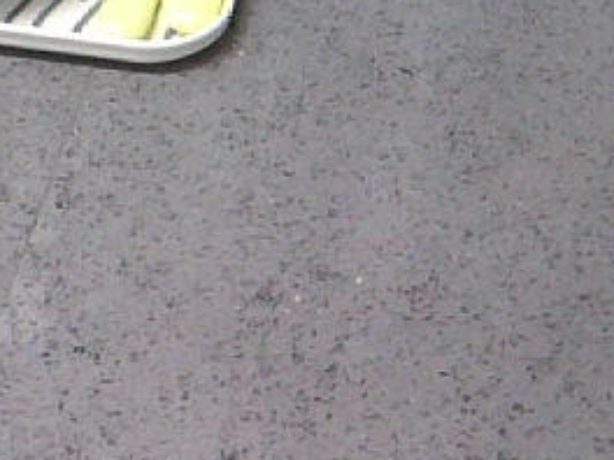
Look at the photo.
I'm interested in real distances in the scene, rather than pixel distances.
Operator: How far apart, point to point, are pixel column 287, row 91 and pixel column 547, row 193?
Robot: around 10.5 cm
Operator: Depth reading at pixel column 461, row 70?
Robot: around 46.8 cm
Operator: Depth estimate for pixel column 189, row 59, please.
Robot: around 46.1 cm
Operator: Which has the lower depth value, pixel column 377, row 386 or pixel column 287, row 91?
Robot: pixel column 377, row 386
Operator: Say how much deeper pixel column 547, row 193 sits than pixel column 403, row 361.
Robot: around 5.9 cm
